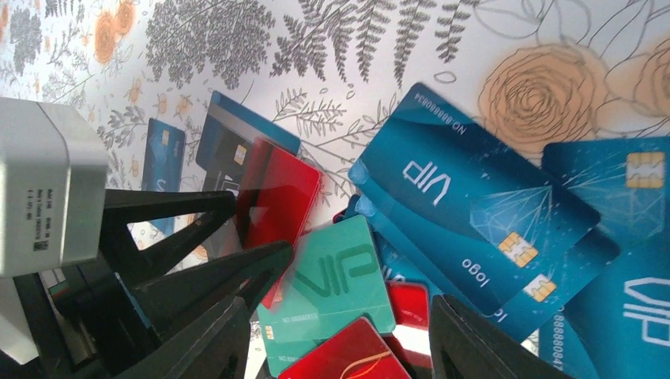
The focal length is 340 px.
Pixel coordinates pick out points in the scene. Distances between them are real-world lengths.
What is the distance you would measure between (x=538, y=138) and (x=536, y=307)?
60 millimetres

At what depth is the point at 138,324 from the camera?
130 millimetres

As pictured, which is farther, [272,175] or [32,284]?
[272,175]

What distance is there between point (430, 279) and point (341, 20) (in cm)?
12.9

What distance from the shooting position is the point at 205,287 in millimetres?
134

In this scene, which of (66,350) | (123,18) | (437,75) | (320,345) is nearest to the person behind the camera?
(66,350)

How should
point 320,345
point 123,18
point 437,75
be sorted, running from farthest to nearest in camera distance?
point 123,18
point 320,345
point 437,75

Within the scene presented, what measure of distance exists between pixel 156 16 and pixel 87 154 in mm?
215

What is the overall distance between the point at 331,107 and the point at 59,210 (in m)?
0.118

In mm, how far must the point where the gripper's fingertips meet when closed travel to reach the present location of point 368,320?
70

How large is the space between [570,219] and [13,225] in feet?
0.554

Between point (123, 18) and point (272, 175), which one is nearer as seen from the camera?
point (272, 175)

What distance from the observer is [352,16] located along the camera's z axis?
6.38 inches

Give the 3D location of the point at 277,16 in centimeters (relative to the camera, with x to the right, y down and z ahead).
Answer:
(-3.3, -9.9, 18.9)

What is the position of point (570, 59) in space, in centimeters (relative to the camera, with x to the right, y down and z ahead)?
(8.0, -4.6, 11.5)

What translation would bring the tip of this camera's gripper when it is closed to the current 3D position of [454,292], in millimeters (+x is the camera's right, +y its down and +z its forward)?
(45, 6, 40)

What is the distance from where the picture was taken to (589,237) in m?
0.111

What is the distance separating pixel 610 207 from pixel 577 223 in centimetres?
1.0

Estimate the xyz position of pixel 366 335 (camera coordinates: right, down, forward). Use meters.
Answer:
(0.014, 0.068, 0.159)

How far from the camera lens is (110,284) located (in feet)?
0.406

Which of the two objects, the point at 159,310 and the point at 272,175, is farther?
the point at 272,175

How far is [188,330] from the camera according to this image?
0.233 feet

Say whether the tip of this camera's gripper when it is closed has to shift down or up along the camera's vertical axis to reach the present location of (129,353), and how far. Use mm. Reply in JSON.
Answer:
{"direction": "down", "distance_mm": 29}

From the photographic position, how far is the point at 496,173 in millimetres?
127

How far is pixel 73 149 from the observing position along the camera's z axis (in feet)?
0.313

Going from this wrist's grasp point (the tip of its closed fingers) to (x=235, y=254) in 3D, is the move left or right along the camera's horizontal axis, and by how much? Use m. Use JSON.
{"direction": "left", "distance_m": 0.048}

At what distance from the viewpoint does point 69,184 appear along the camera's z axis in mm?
98
